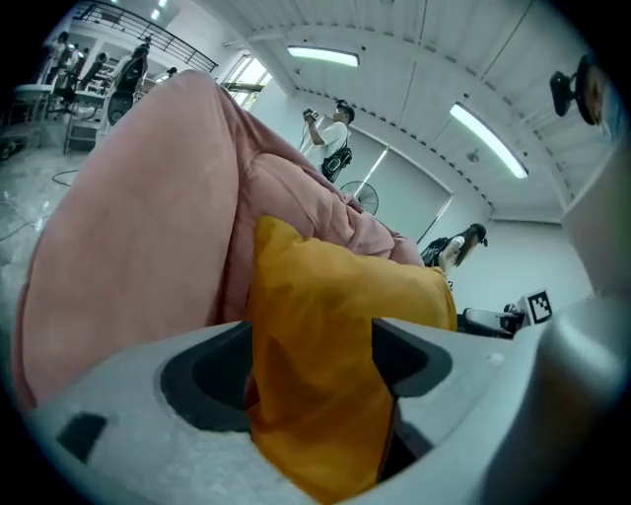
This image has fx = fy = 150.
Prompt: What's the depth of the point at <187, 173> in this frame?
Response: The depth is 88mm.

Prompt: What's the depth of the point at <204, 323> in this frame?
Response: The depth is 126mm.

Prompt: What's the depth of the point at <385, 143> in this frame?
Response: The depth is 2698mm.

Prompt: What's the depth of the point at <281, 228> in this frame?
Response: The depth is 168mm.

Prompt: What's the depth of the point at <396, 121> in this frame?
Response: The depth is 2228mm.

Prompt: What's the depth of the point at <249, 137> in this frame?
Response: The depth is 159mm.

